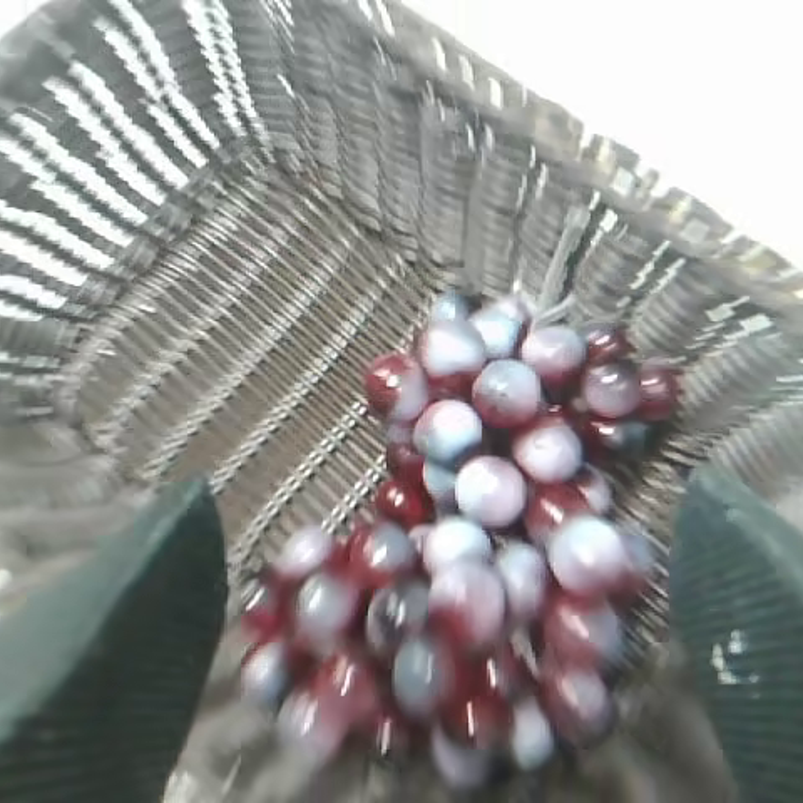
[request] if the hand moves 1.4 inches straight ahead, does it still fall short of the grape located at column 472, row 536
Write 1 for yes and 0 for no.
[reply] 1
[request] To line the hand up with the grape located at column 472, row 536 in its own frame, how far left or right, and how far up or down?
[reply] You'd move 0.3 inches to the right and 2.3 inches down.
